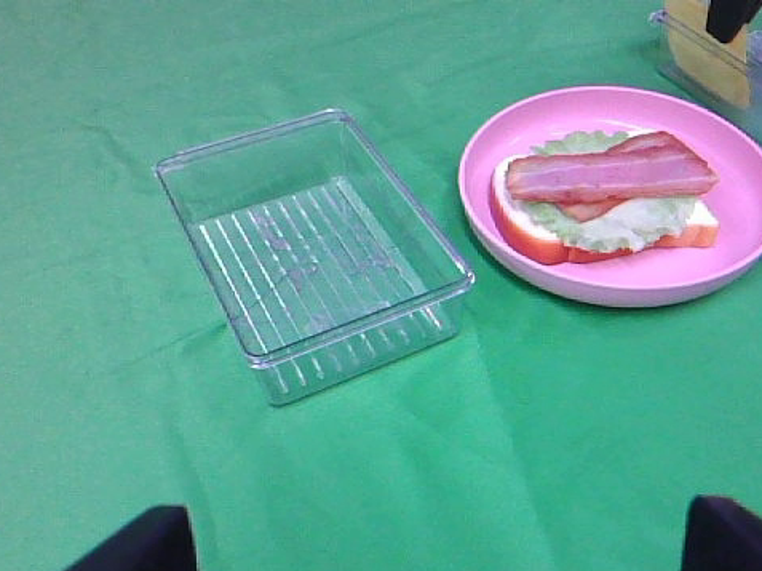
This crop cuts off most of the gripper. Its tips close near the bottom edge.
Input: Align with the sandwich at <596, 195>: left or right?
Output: Right.
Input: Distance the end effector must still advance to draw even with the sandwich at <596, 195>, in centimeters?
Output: Around 40.3 centimeters.
